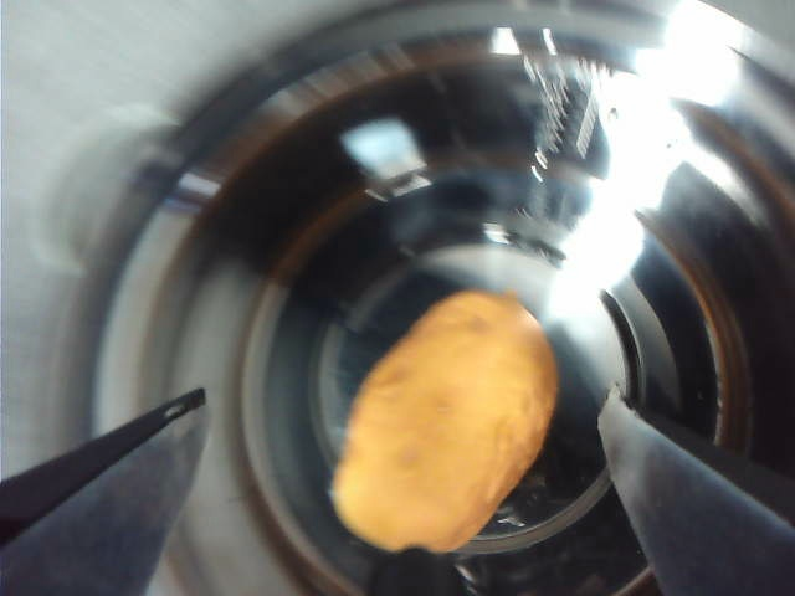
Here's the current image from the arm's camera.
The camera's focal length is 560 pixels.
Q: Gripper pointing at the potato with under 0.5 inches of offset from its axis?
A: no
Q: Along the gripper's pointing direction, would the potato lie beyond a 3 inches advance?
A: no
